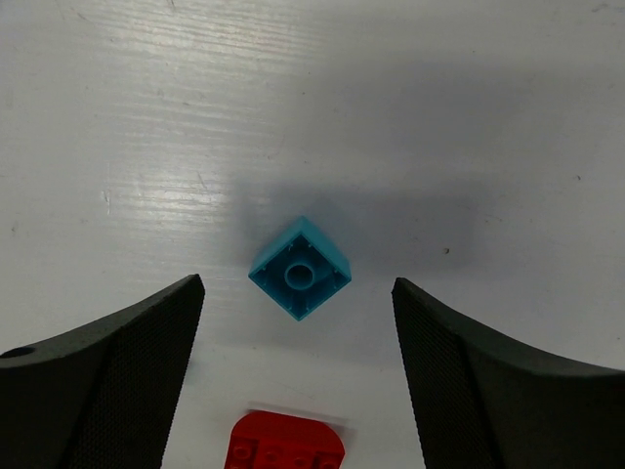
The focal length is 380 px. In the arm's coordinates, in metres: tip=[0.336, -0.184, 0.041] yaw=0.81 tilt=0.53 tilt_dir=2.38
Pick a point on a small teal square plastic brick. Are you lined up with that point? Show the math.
Small teal square plastic brick: pixel (300, 269)
Where the gripper would land: (297, 268)
Gap right in the image ≈ 0.001 m
Gap up in the image ≈ -0.004 m
Image right, in the arm's axes = (cos(yaw), sin(yaw)) = (cos(0.81), sin(0.81)) = (0.689, 0.724)
Image up, in the arm's axes = (-sin(yaw), cos(yaw)) = (-0.724, 0.689)
Move = gap right × image right + gap up × image up = 0.001 × (0.689, 0.724) + (-0.004) × (-0.724, 0.689) = (0.004, -0.002) m
Target = tip + move = (0.336, -0.184) + (0.004, -0.002) = (0.340, -0.186) m
Distance to move = √(0.004² + (-0.002)²) = 0.004 m
Lined up (within 0.02 m)? 0.004 < 0.02, so yes
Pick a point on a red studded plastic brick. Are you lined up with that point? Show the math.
Red studded plastic brick: pixel (285, 449)
Where the gripper would land: (297, 268)
Gap right in the image ≈ -0.007 m
Gap up in the image ≈ -0.110 m
Image right, in the arm's axes = (cos(yaw), sin(yaw)) = (cos(0.81), sin(0.81)) = (0.689, 0.724)
Image up, in the arm's axes = (-sin(yaw), cos(yaw)) = (-0.724, 0.689)
Move = gap right × image right + gap up × image up = -0.007 × (0.689, 0.724) + (-0.110) × (-0.724, 0.689) = (0.075, -0.081) m
Target = tip + move = (0.336, -0.184) + (0.075, -0.081) = (0.411, -0.265) m
Distance to move = √(0.075² + (-0.081)²) = 0.110 m
Lined up (within 0.02 m)? 0.110 ≥ 0.02, so no
